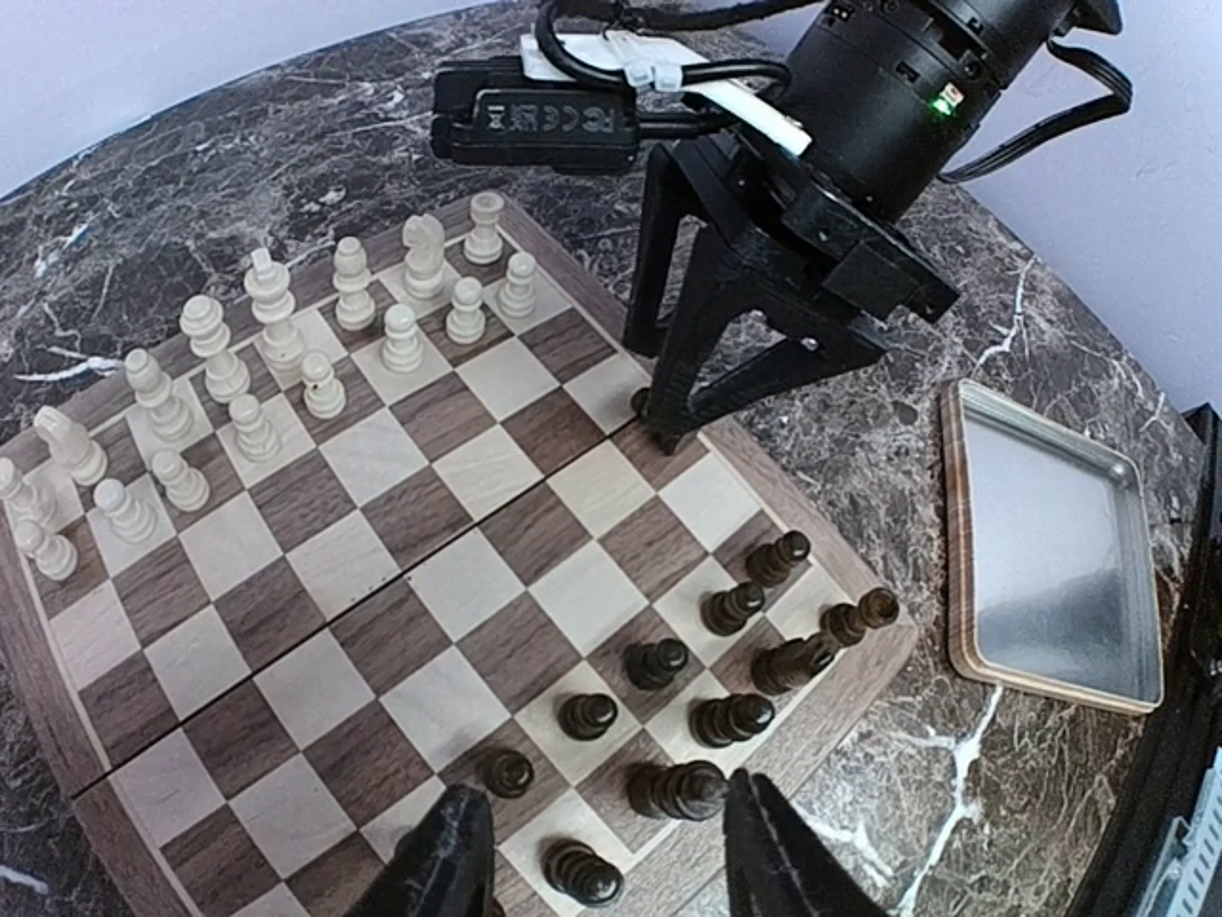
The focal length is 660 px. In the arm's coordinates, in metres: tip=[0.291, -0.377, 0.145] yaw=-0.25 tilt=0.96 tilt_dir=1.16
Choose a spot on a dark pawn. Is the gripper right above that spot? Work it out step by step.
Dark pawn: at (579, 874)
Going straight down, the gripper lands at: (531, 806)
Offset right in the picture ≈ 0.007 m
Offset up in the picture ≈ -0.017 m
Picture right, in the arm's axes = (cos(yaw), sin(yaw)) = (cos(-0.25), sin(-0.25)) = (0.969, -0.247)
Picture up, in the arm's axes = (-sin(yaw), cos(yaw)) = (0.247, 0.969)
Move = offset right · picture right + offset up · picture up = 0.007 · (0.969, -0.247) + (-0.017) · (0.247, 0.969) = (0.003, -0.018) m
New position = tip + move = (0.291, -0.377) + (0.003, -0.018) = (0.294, -0.395) m
Distance to move = √(0.003² + (-0.018)²) = 0.018 m
Lined up (within 0.02 m)? 0.018 < 0.02, so yes
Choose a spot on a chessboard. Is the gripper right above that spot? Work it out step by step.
Chessboard: at (256, 686)
Going straight down, the gripper lands at: (531, 806)
Offset right in the picture ≈ -0.089 m
Offset up in the picture ≈ 0.030 m
Picture right, in the arm's axes = (cos(yaw), sin(yaw)) = (cos(-0.25), sin(-0.25)) = (0.969, -0.247)
Picture up, in the arm's axes = (-sin(yaw), cos(yaw)) = (0.247, 0.969)
Move = offset right · picture right + offset up · picture up = -0.089 · (0.969, -0.247) + 0.030 · (0.247, 0.969) = (-0.079, 0.051) m
New position = tip + move = (0.291, -0.377) + (-0.079, 0.051) = (0.212, -0.326) m
Distance to move = √((-0.079)² + 0.051²) = 0.094 m
Lined up (within 0.02 m)? 0.094 ≥ 0.02, so no
